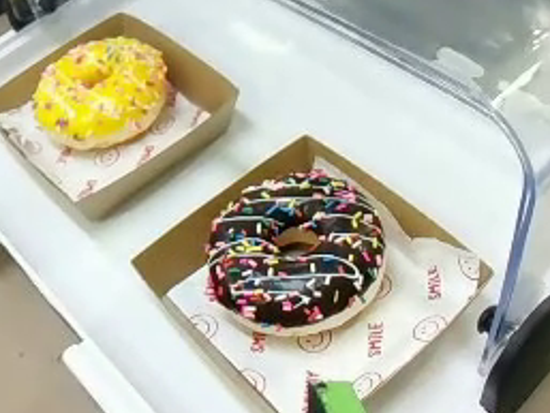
Prompt: For the log: distance between pixel (165, 313) and pixel (283, 407)? Use cm.
Response: About 9.0cm.

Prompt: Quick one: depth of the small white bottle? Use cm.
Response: I don't see a small white bottle.

